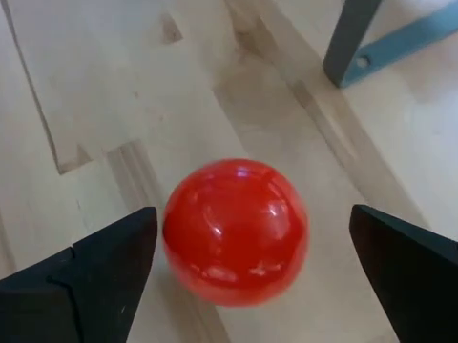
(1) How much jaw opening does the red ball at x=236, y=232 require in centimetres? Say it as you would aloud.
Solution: five centimetres
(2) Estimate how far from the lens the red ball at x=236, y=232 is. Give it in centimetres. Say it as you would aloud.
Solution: ten centimetres
